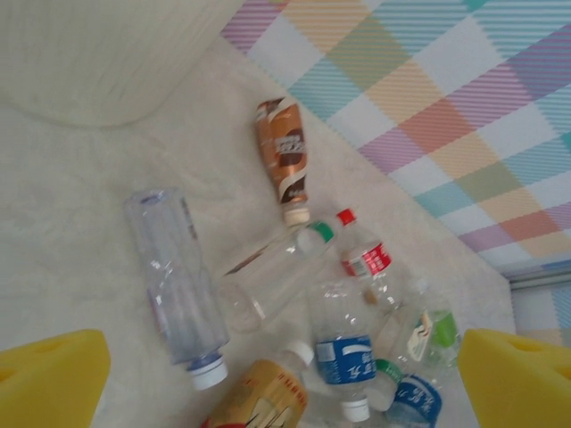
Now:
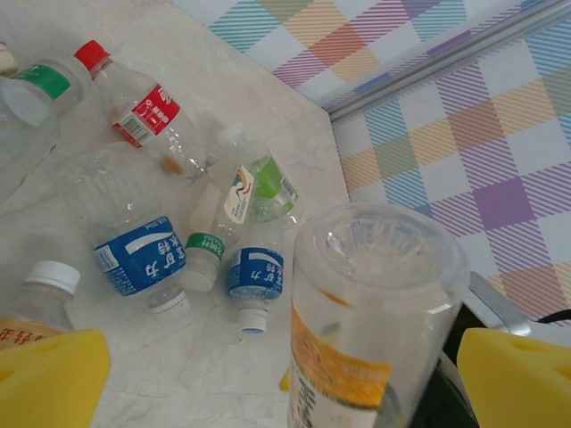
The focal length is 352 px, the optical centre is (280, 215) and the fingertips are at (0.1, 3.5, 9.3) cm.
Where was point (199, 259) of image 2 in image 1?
[382, 381]
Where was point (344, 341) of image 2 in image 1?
out of view
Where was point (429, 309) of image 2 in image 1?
out of view
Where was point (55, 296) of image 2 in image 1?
[299, 365]
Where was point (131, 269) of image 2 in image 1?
[342, 365]
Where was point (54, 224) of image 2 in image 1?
[298, 317]
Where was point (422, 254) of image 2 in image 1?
out of view
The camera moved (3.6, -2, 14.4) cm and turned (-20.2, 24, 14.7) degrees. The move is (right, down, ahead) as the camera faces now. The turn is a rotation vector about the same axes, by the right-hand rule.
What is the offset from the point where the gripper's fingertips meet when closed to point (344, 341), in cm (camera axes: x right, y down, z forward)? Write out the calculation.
Match in image 1: out of view, so can't triangulate
Depth by eye ~ 11.3 cm
Right of the camera = (x - centre x) * depth / focal length = (344 - 280) * 11.3 / 352 = 2.1 cm
Down from the camera = (y - centre y) * depth / focal length = (341 - 215) * 11.3 / 352 = 4.0 cm
Offset = (right, down, depth) - fingertips = (2.1, 4.0, 11.3) - (0.1, 3.5, 9.3) = (2.0, 0.5, 2.0) cm
Between the fingers? no
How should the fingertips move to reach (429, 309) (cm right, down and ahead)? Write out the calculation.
Match in image 1: out of view, so can't triangulate
Depth by eye ~ 10.5 cm
Right of the camera = (x - centre x) * depth / focal length = (429 - 280) * 10.5 / 352 = 4.4 cm
Down from the camera = (y - centre y) * depth / focal length = (309 - 215) * 10.5 / 352 = 2.8 cm
Offset = (right, down, depth) - fingertips = (4.4, 2.8, 10.5) - (0.1, 3.5, 9.3) = (4.3, -0.7, 1.2) cm
Between the fingers? maybe
